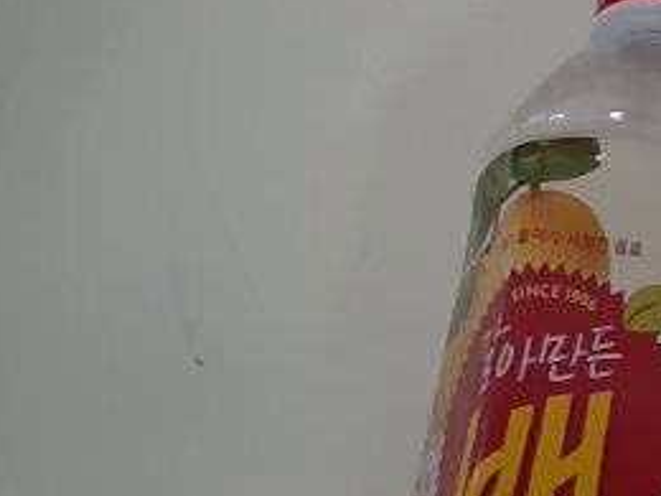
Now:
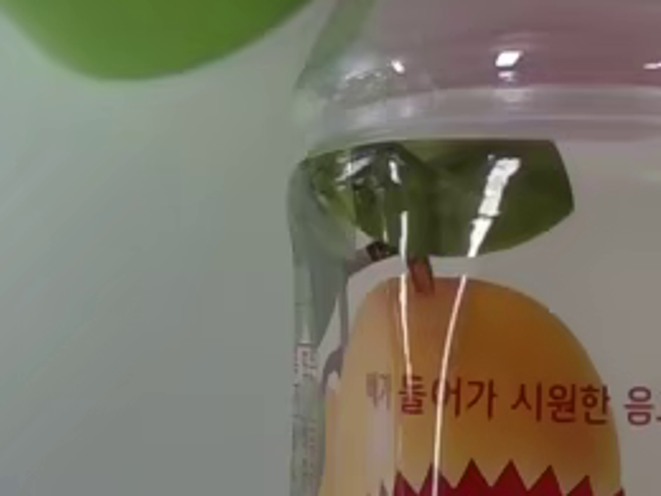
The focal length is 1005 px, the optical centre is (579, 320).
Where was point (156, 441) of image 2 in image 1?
out of view
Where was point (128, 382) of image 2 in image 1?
out of view
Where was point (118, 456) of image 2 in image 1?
out of view
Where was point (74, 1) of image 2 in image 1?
out of view
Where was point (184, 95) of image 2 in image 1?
out of view
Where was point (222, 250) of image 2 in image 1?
out of view
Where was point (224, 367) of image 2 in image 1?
out of view
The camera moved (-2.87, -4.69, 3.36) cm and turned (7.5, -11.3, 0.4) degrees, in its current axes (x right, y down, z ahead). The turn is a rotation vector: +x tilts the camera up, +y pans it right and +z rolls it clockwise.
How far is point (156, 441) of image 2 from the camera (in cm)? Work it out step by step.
Same point in image 1: out of view, so can't triangulate
Depth by eye ≈ 28.1 cm
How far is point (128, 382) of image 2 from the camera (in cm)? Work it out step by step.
Same point in image 1: out of view, so can't triangulate
Depth by eye ≈ 29.3 cm
